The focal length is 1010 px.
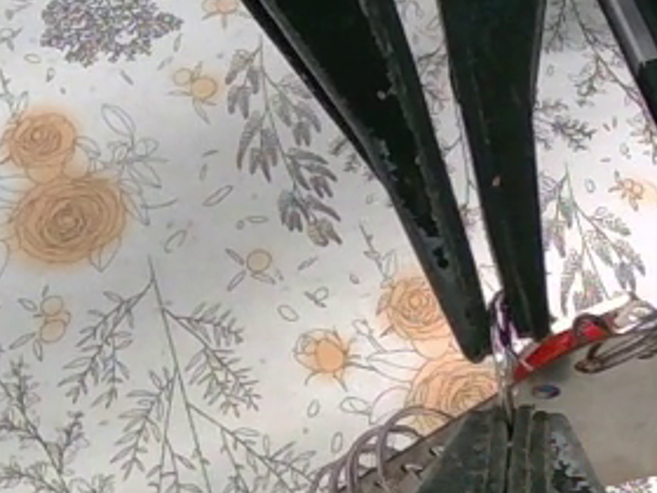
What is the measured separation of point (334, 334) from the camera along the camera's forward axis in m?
0.373

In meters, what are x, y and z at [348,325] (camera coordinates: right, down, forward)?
(0.009, 0.029, 0.375)

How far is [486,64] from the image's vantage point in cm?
12.6

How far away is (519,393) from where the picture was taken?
0.151 m

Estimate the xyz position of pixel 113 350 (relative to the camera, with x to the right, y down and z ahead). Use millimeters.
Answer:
(-74, 38, 383)

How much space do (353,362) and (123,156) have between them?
13.3cm

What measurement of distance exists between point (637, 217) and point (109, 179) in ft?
0.682

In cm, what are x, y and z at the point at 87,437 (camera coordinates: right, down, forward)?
(-8.0, 6.6, 36.7)

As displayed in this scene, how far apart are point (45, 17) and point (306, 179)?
147 millimetres

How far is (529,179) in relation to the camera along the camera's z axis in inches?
5.26

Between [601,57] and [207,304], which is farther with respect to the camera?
[601,57]

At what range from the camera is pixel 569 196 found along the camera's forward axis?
0.391 meters

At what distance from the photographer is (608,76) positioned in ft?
1.377

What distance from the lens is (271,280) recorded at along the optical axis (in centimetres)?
38.9

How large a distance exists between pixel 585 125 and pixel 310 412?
0.162 metres

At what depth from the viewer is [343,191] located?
40.6cm

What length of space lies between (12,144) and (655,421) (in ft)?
1.122

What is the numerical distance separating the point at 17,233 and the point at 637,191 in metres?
0.239

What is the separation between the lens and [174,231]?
1.335ft
